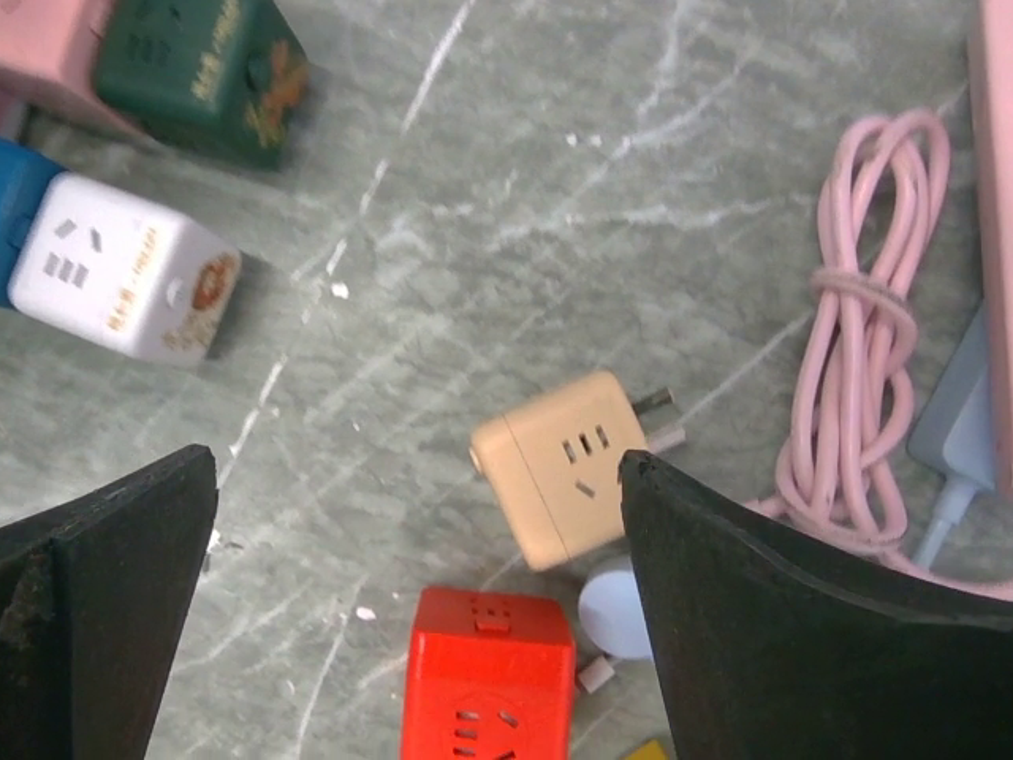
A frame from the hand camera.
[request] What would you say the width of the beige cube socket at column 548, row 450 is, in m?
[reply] To grasp the beige cube socket at column 548, row 450, the gripper must open about 0.055 m.
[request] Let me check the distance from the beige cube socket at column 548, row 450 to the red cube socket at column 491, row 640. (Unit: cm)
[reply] As the crow flies, the beige cube socket at column 548, row 450 to the red cube socket at column 491, row 640 is 6.9 cm.
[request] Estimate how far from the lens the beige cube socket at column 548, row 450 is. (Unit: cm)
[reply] The beige cube socket at column 548, row 450 lies at roughly 24.3 cm from the camera.
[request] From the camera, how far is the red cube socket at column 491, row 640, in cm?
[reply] The depth of the red cube socket at column 491, row 640 is 24.0 cm.
